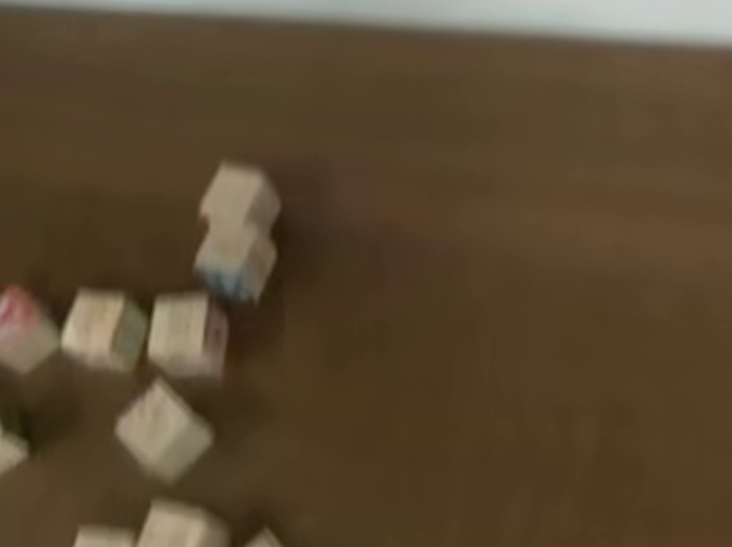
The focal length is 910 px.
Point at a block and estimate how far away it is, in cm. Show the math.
Pixel: (138, 436)
Opposite edges: (131, 404), (192, 465)
Size in the image = √((192 - 131)² + (465 - 404)²) = 86 px
True size ≈ 4.3 cm
Distance from the camera = focal length × true size / size in the image = 910 × 4.3 / 86 = 45.5 cm
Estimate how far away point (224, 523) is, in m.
0.435
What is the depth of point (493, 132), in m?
0.530
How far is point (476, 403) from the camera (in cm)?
44.0
